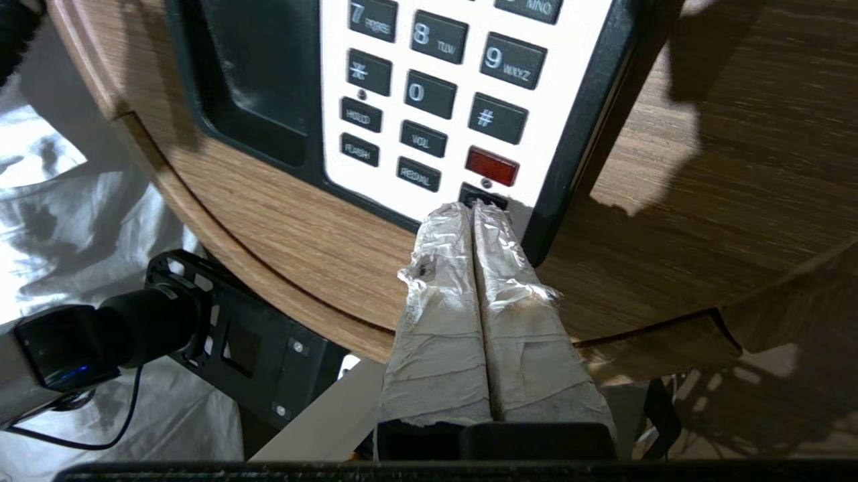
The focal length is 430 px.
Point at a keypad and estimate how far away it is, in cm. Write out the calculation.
Location: (439, 34)
Opposite edges: (412, 29), (465, 45)
Span in pixels = sqrt((465 - 412)^2 + (45 - 29)^2) = 55 px
Actual span: about 1.4 cm
Depth = focal length * actual span / span in pixels = 430 * 1.4 / 55 = 10.9 cm
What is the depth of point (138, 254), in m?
0.642
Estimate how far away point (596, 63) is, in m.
0.091
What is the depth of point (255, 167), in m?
0.210
